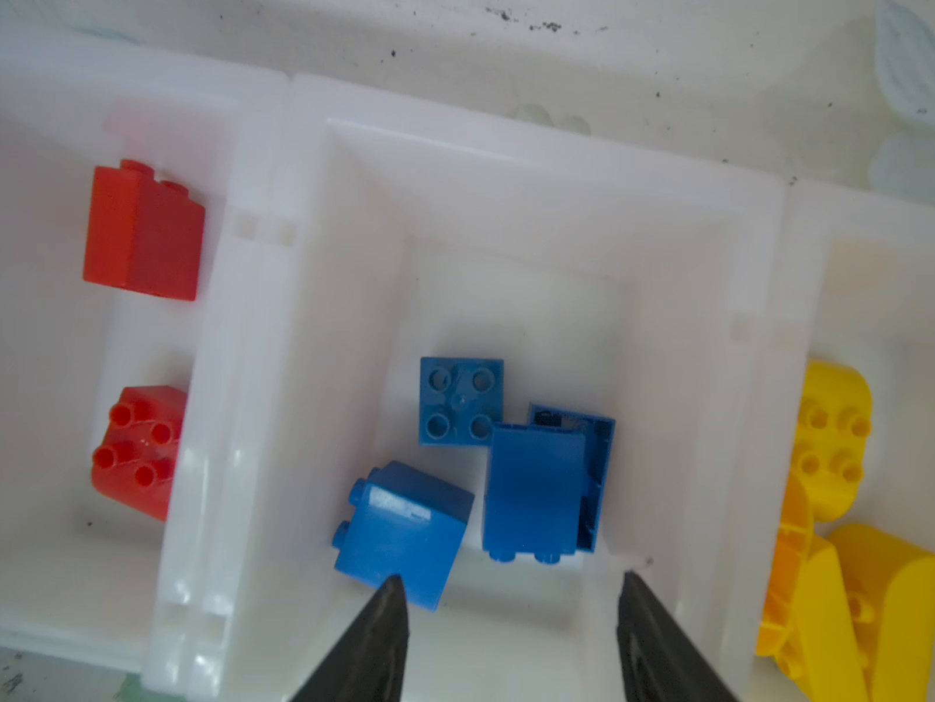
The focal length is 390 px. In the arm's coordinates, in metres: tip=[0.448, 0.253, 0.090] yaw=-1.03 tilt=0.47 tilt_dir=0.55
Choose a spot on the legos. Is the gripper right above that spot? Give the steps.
Legos: at (533, 486)
Going straight down, the gripper lands at: (516, 516)
Offset right in the picture ~ 0.005 m
Offset up in the picture ~ 0.011 m
Picture right, in the arm's axes = (cos(yaw), sin(yaw)) = (cos(-1.03), sin(-1.03)) = (0.515, -0.857)
Picture up, in the arm's axes = (-sin(yaw), cos(yaw)) = (0.857, 0.515)
Move = offset right * picture right + offset up * picture up = 0.005 * (0.515, -0.857) + 0.011 * (0.857, 0.515) = (0.012, 0.001) m
Goal = tip + move = (0.448, 0.253) + (0.012, 0.001) = (0.460, 0.254) m
Length of the move = sqrt(0.012**2 + 0.001**2) = 0.012 m
Lined up (within 0.02 m)? 0.012 < 0.02, so yes
